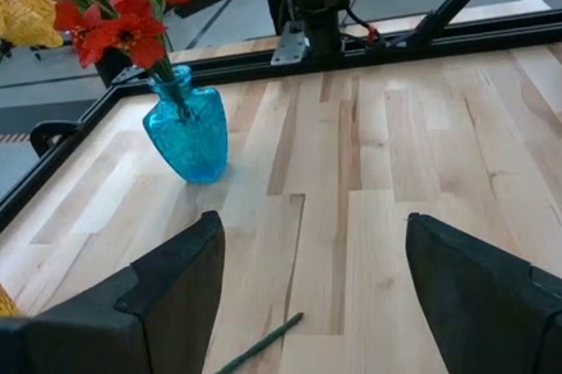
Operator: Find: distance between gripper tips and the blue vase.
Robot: That's about 0.346 m.
